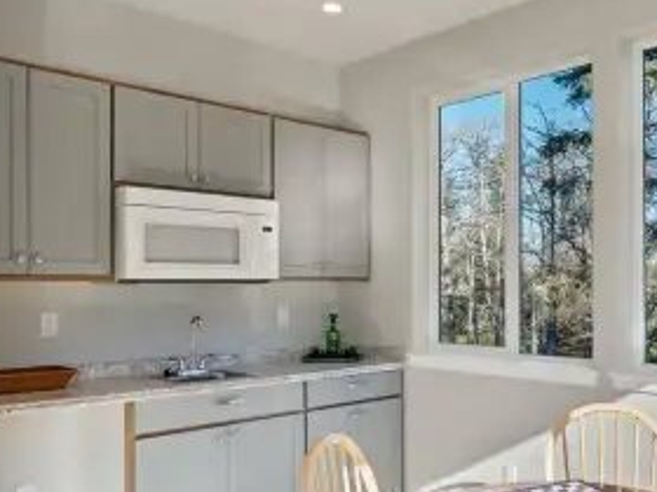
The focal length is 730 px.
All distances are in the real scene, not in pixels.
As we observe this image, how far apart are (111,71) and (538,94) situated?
2.10 m

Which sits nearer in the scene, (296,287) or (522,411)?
(522,411)

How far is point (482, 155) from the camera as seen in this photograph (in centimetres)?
392

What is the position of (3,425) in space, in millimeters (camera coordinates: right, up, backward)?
(-1371, -796, -3532)

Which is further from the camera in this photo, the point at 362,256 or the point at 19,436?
the point at 362,256

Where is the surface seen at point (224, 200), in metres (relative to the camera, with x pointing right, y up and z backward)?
(-0.48, 0.22, -3.83)

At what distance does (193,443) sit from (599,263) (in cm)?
197

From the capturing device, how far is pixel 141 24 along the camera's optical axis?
13.2ft

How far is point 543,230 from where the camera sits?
3.52 m

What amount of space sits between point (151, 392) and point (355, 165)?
1853 mm

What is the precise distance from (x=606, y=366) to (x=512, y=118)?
142 centimetres

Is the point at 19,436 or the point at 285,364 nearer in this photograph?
the point at 19,436

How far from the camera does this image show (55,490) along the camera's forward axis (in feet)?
12.0

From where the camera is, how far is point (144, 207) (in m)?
3.57

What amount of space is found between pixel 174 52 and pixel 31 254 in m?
1.36

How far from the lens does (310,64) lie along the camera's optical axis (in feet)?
15.2

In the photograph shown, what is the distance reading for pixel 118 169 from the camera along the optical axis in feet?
11.8

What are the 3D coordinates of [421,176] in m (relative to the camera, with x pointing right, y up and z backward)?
(0.55, 0.40, -4.22)

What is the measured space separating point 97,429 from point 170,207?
3.41 feet

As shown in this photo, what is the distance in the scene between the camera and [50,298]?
3.72 meters

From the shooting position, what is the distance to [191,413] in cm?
339
